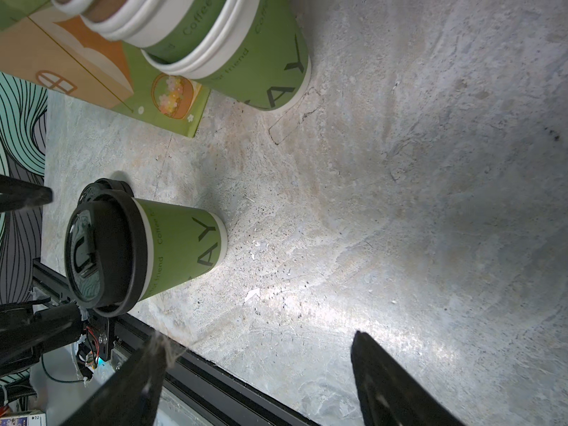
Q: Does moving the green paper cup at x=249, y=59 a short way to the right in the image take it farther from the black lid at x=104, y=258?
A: Yes.
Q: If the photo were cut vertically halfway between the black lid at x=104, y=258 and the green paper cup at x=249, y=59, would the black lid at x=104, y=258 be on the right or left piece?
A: Left.
